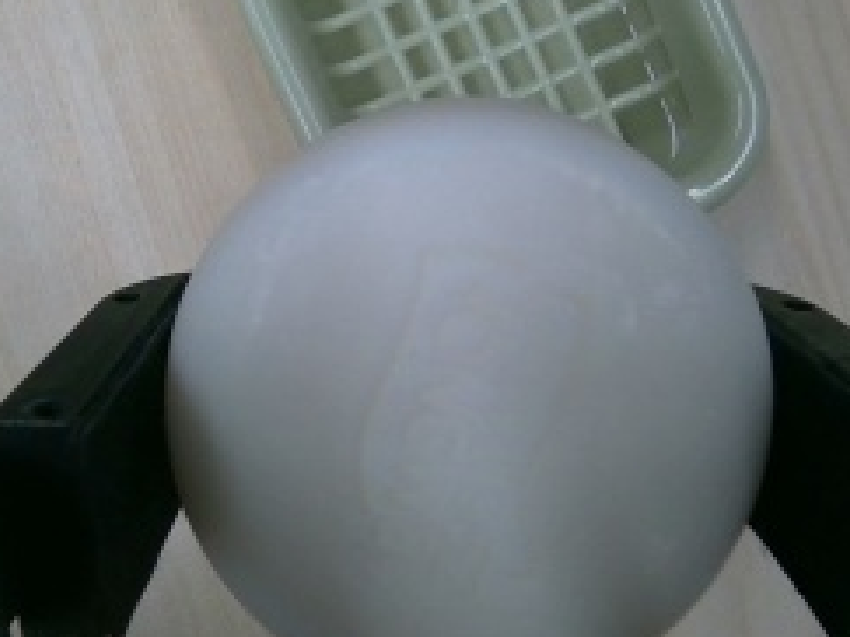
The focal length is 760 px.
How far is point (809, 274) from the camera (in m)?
0.175
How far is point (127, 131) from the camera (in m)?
0.177
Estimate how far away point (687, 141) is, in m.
0.151
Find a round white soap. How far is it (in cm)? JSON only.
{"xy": [470, 362], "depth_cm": 6.9}
